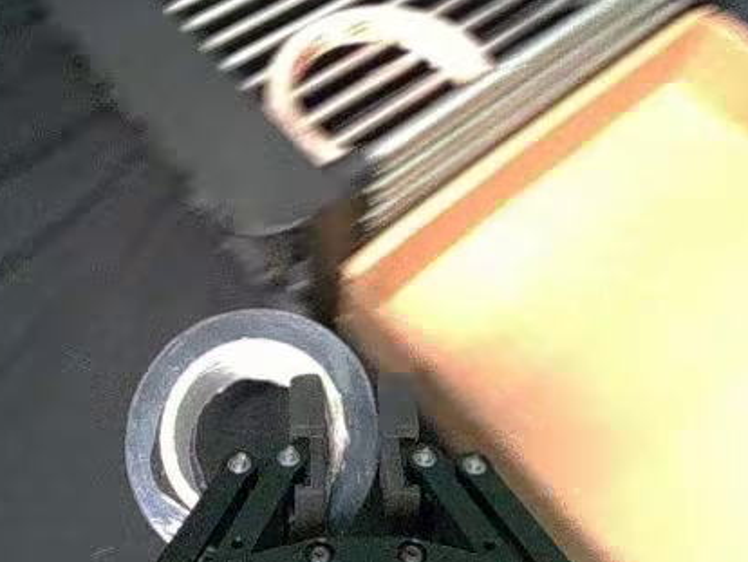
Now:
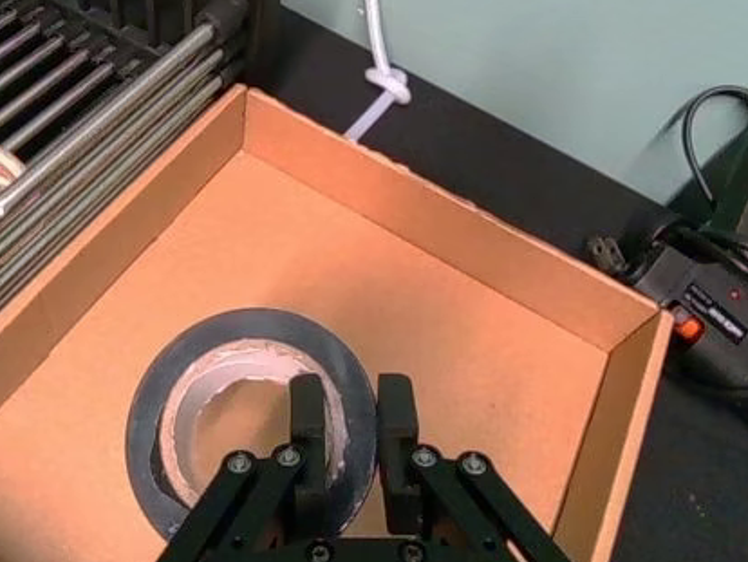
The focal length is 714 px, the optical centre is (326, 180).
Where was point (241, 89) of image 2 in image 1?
[703, 14]
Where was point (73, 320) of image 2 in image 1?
[505, 199]
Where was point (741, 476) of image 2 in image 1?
out of view
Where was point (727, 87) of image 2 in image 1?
out of view
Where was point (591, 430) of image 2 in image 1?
out of view
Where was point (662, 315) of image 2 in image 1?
out of view
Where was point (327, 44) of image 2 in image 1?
out of view
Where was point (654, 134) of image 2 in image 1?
out of view
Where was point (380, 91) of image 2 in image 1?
out of view
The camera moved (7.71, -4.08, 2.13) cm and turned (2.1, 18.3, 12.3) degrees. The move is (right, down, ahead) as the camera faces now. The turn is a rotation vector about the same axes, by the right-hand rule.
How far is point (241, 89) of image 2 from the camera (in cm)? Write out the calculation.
Same point in image 1: (703, 14)
Lens distortion: small
With the camera's turn undone = (703, 14) rotated by (-2.1, -18.3, -12.3) degrees = (410, 10)
Shift in x = 410 - 241 = 169 px
Pixels from centre = 410 - 326 = 84 px
Depth = (focal length · move right - pixels from centre · move ahead) / shift = (714 · 7.71 - 84 · 2.13) / 169 = (5504.94 - 178.92) / 169 = 5326.02 / 169 = 31.5 cm
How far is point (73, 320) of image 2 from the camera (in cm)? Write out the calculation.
Same point in image 1: (505, 199)
Lens distortion: small
With the camera's turn undone = (505, 199) rotated by (-2.1, -18.3, -12.3) degrees = (278, 211)
Shift in x = 278 - 73 = 205 px
Pixels from centre = 278 - 326 = -48 px
Depth = (focal length · move right - pixels from centre · move ahead) / shift = (714 · 7.71 - (-48) · 2.13) / 205 = (5504.94 - (-102.24)) / 205 = 5607.18 / 205 = 27.4 cm
